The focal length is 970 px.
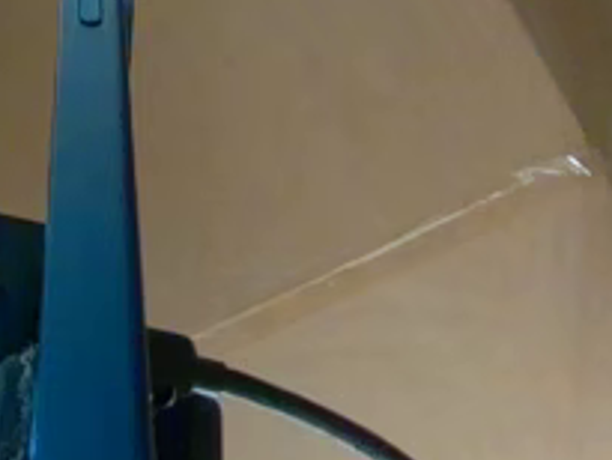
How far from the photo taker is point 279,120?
0.853 meters

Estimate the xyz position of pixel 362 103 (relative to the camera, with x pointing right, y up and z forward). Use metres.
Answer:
(0.043, 0.108, 0.848)

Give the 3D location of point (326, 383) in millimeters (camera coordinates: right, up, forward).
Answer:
(13, -130, 849)

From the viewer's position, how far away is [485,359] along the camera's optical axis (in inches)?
33.00

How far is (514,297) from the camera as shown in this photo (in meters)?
0.836

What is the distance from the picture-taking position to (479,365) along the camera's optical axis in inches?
33.02

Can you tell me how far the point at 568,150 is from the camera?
2.737 ft

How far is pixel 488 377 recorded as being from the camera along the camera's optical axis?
83.8 centimetres

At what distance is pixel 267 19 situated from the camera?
2.804 feet

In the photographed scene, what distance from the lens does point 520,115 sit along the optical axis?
839mm

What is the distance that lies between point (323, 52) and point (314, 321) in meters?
0.230

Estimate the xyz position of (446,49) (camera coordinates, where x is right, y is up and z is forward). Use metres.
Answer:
(0.111, 0.150, 0.844)

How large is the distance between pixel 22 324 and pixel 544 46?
68.2 cm

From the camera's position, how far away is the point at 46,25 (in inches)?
34.68
